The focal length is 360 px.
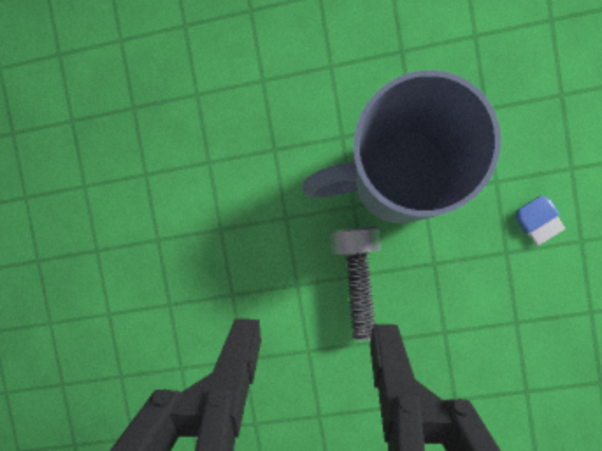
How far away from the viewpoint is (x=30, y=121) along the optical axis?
0.347 m

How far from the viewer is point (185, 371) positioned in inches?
12.48

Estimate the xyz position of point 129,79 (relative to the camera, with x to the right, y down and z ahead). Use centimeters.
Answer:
(-14.5, -12.1, 33.3)

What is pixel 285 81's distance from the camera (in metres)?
0.311

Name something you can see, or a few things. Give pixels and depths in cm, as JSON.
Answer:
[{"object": "plug", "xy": [539, 220], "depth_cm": 26.6}, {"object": "mug", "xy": [418, 150], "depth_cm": 28.8}, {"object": "bolt", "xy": [358, 274], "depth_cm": 26.9}]

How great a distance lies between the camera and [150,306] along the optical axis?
1.063 feet

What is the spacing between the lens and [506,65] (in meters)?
0.284

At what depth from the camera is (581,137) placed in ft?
0.893

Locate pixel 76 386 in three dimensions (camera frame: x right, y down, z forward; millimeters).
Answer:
(-203, 149, 333)

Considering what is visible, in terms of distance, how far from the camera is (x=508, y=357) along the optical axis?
0.899 feet

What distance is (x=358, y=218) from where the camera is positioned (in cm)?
29.8
